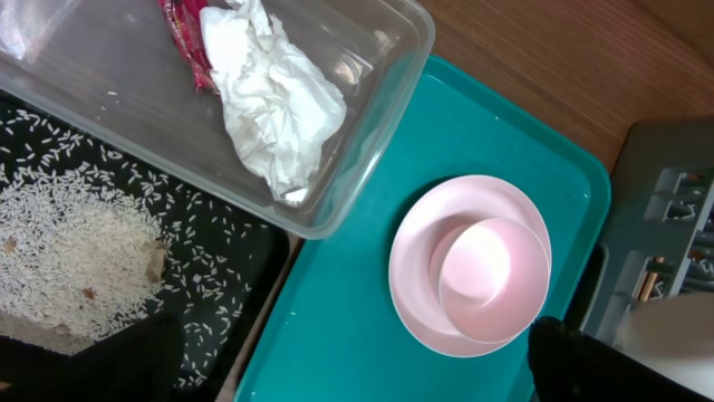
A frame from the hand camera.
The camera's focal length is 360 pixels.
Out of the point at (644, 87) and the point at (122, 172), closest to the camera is the point at (122, 172).
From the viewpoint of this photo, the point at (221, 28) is 27.5cm away.
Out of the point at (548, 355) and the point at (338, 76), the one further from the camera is the point at (338, 76).
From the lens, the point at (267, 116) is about 29.4cm away.
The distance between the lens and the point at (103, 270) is 30.4cm.
